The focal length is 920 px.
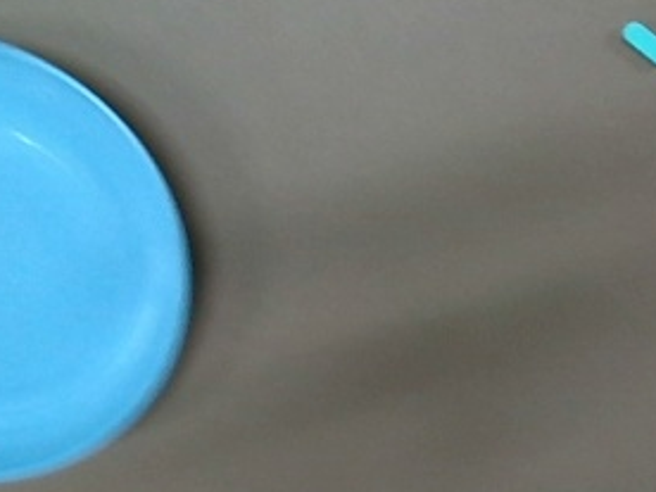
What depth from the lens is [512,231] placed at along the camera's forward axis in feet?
1.367

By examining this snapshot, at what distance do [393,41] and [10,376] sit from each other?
23.1 centimetres

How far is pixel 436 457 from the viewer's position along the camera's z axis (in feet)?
1.460

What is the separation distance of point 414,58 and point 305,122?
0.056 metres

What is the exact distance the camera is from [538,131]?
405mm

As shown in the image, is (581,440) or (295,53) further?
(581,440)

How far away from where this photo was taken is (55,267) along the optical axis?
0.432 m

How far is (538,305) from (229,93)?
0.170 meters

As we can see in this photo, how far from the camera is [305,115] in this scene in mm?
413

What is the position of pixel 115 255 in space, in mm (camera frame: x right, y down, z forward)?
(-92, 4, 428)

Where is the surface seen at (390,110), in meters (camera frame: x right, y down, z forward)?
(0.029, -0.060, 0.409)

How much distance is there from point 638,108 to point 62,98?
250 mm

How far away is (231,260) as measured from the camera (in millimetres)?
431

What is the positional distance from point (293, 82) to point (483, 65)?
0.084 metres

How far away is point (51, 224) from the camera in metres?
0.429

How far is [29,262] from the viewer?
0.433 meters

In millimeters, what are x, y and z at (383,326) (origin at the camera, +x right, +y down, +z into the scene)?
(27, 37, 432)

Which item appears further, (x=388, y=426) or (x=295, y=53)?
(x=388, y=426)

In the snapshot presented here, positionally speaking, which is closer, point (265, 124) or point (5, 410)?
point (265, 124)

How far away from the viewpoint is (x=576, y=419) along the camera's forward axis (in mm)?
434

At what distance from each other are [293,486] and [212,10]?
0.225 m
